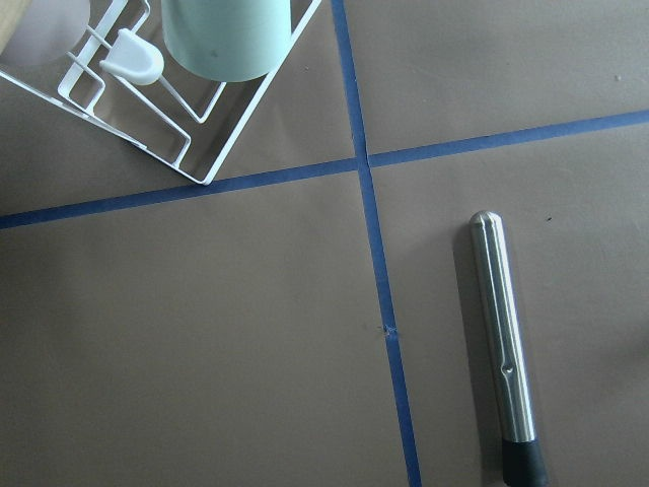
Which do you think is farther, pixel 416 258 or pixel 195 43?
pixel 416 258

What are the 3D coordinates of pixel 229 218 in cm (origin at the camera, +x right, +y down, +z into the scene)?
(-7.4, -2.1, 36.7)

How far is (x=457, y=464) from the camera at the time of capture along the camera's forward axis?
0.371 m

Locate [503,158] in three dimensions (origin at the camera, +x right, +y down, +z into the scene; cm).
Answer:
(13.9, -6.8, 36.7)

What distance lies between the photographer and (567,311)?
0.369 meters

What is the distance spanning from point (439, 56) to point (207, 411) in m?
0.330

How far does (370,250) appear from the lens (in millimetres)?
368

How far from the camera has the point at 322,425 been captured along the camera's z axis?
371 mm

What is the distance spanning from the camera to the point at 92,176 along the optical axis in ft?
1.201

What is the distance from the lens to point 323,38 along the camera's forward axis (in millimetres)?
364

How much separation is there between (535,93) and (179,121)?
276mm

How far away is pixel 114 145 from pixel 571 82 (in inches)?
14.10

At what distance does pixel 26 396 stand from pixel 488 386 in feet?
1.190

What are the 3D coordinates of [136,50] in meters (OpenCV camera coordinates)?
(-0.084, -0.087, 0.209)

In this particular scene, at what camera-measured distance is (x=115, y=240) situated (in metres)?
0.367

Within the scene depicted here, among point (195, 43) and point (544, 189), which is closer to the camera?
point (195, 43)

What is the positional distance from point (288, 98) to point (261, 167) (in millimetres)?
57

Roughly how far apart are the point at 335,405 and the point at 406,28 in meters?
0.298

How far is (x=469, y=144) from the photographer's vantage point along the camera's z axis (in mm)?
367

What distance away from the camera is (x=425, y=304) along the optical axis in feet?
1.210

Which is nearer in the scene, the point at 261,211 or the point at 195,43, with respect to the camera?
the point at 195,43
